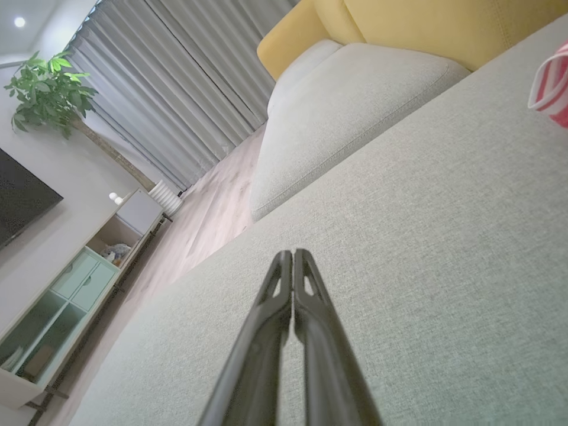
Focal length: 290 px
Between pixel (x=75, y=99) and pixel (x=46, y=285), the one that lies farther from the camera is pixel (x=75, y=99).
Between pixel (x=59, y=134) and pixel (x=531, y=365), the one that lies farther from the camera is pixel (x=59, y=134).
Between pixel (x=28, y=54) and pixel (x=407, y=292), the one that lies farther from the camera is pixel (x=28, y=54).
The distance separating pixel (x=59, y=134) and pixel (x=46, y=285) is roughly 189 cm.
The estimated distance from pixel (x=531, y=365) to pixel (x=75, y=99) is 375 cm.
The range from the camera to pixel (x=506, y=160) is 23 cm.
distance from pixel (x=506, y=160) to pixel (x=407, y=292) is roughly 14 cm
